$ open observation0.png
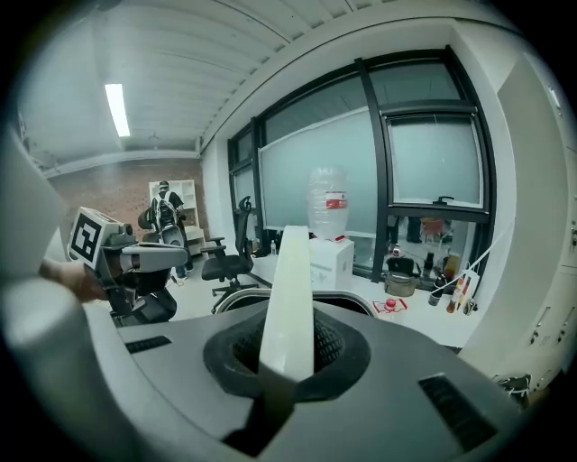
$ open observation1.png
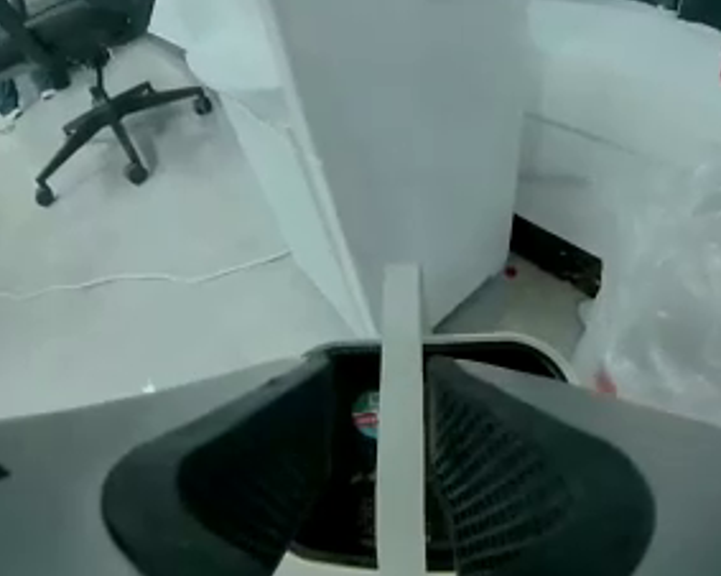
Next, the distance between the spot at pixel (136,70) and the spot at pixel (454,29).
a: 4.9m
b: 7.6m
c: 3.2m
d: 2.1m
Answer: d
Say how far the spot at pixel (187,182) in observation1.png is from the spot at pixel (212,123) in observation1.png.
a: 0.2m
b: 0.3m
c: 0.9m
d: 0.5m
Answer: b
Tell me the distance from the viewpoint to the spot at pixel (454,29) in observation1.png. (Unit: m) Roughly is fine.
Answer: 0.3m
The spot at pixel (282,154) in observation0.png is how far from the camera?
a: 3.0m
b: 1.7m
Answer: b
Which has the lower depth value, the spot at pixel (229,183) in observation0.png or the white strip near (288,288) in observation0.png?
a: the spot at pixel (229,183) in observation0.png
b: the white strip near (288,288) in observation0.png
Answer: b
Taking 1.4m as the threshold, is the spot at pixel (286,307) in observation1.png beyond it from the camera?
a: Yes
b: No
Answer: b
